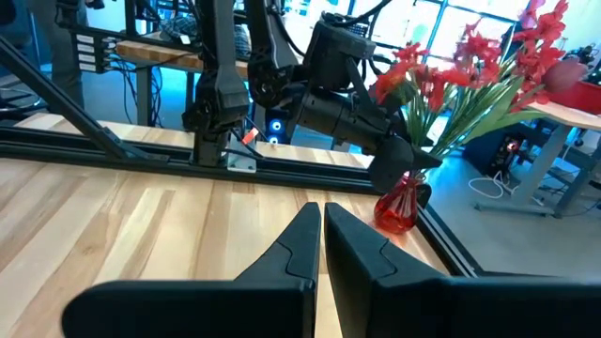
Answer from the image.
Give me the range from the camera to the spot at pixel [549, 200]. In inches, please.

approx. 105in

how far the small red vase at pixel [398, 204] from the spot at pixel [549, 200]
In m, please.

approx. 3.00m

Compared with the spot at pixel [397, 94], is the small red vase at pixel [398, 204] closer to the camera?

no

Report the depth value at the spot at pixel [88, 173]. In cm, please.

approx. 47cm

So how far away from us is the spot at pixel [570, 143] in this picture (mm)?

approx. 2526mm

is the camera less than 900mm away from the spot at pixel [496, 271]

no

